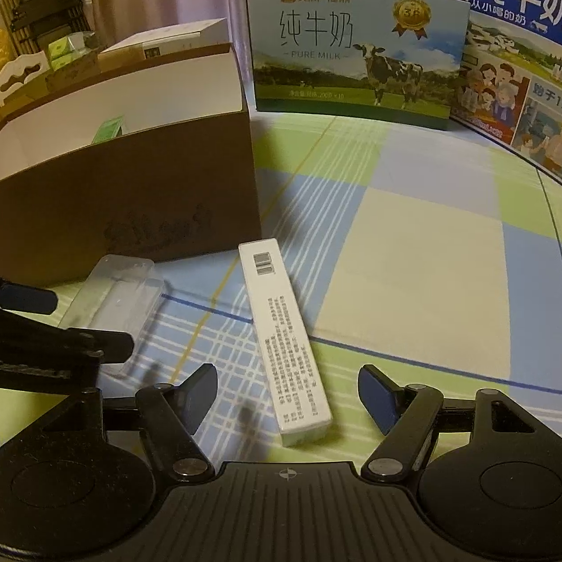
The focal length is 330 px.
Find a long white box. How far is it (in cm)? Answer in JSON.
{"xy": [283, 334], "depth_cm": 17.9}
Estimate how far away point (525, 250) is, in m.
0.260
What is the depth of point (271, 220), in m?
0.291
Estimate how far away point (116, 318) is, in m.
0.236
